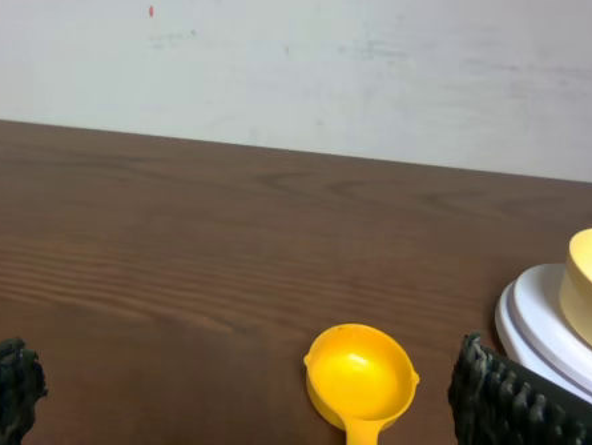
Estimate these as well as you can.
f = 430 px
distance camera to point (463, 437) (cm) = 10
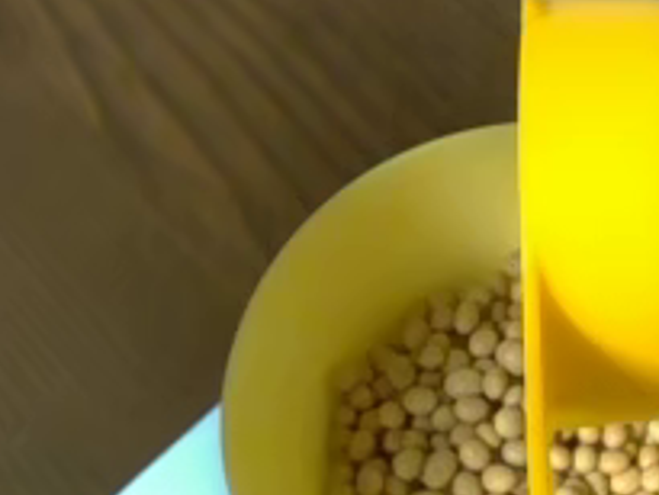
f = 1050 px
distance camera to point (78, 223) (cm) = 35
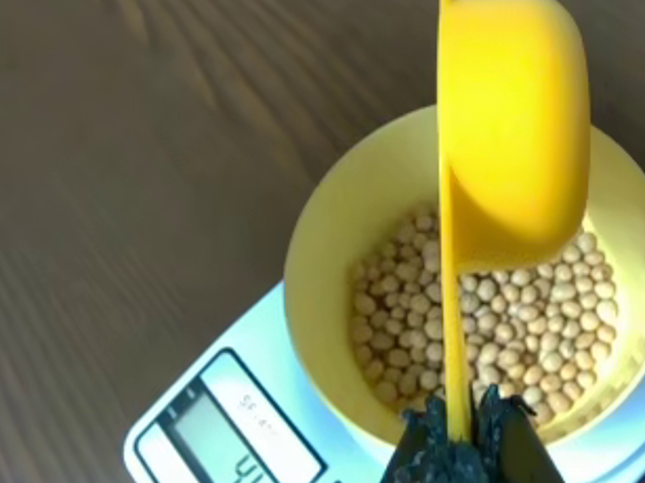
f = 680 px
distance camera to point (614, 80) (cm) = 31
